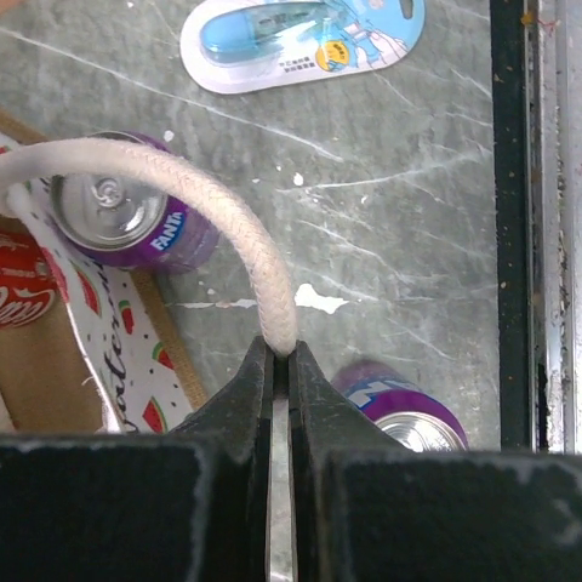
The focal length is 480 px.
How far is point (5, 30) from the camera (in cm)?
33.2
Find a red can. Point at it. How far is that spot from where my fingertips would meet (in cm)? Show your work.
Where the fingertips would meet: at (293, 354), depth ≈ 14.9 cm
Red can: at (17, 291), depth ≈ 27.5 cm
Ahead = object depth - fingertip depth = 27.5 - 14.9 = 12.6 cm
Right of the fingertips ≈ -16.0 cm
Down from the fingertips ≈ -2.0 cm
Total distance = √(ahead² + right² + down²) = √(12.6² + (-16.0)² + (-2.0)²) = 20.5 cm
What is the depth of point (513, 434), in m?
0.319
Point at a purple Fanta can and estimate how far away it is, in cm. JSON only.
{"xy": [408, 415], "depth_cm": 20.5}
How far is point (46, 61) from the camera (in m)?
0.331
